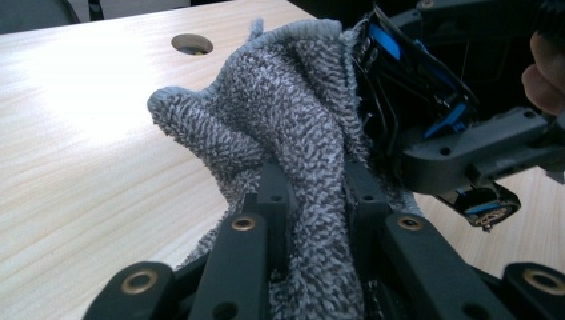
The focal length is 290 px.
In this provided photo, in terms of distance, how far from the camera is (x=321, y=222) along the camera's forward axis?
0.079 metres

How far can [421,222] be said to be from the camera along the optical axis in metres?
0.071

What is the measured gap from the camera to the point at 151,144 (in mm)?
241

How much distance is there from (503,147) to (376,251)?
5.4cm

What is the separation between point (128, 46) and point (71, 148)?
15.4 cm

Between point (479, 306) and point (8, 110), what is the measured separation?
315 millimetres

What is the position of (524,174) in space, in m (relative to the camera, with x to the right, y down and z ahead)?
(0.298, 0.017, 0.353)

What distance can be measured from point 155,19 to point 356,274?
1.320 feet

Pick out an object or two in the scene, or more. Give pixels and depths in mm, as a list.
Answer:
- grey terry cloth [280, 134]: 91 mm

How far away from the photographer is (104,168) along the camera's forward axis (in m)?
0.217

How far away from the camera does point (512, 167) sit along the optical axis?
9.0cm

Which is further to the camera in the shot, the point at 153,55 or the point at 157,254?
the point at 153,55

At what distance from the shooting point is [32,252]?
0.559ft

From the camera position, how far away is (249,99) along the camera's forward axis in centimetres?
9.6

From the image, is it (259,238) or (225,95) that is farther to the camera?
(225,95)

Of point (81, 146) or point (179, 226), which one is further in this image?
point (81, 146)

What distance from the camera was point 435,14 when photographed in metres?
0.130

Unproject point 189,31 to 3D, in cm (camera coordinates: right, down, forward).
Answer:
(-11.9, -16.5, 36.9)
